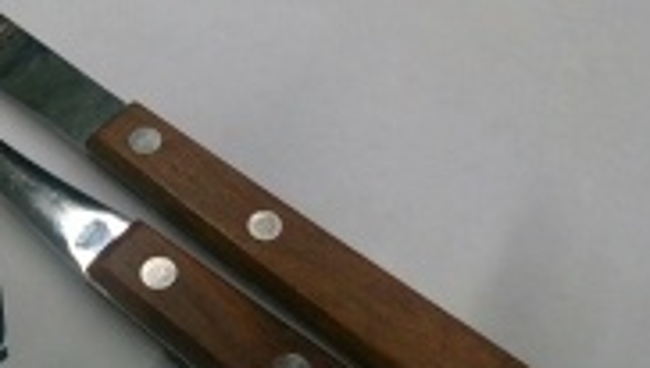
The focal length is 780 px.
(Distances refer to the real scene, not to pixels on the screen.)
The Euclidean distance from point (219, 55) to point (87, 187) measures 4.2 cm.
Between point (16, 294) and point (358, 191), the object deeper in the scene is point (358, 191).
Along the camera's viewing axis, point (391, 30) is 17.5 cm out.
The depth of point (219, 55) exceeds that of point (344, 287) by 3.7 cm.
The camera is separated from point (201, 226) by 13.3 cm.
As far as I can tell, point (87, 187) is 14.1 cm from the camera.
